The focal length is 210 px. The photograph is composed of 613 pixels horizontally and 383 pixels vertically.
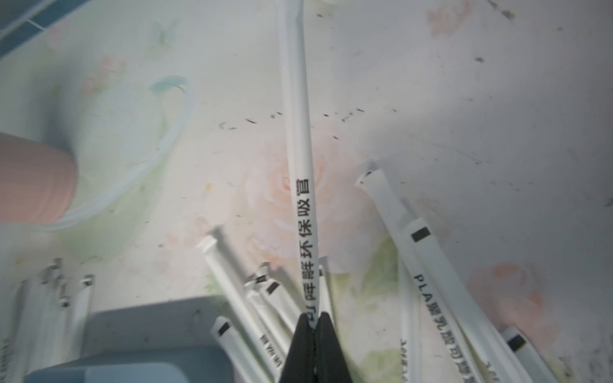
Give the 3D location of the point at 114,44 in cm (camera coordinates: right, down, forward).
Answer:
(-24.2, -17.8, 26.7)

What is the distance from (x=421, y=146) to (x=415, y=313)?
10.1 cm

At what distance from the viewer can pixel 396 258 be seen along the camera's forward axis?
0.142m

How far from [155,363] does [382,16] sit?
297mm

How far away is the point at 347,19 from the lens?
0.178 meters

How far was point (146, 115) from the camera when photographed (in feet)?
0.765

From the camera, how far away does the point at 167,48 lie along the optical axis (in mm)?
238

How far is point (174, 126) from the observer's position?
0.719ft

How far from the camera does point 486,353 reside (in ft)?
0.396

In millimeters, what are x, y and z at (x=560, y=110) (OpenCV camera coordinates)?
(150, -49, 128)

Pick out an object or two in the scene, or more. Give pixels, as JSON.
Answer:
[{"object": "pink cup", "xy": [33, 179]}]

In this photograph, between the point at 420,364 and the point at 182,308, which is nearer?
the point at 420,364

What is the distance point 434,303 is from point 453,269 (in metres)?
0.023

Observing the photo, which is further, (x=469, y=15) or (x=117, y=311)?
(x=117, y=311)

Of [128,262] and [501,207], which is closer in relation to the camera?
[501,207]

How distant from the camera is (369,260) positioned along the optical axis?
5.78 inches

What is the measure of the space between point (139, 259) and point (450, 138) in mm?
281

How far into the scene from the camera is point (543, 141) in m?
0.128
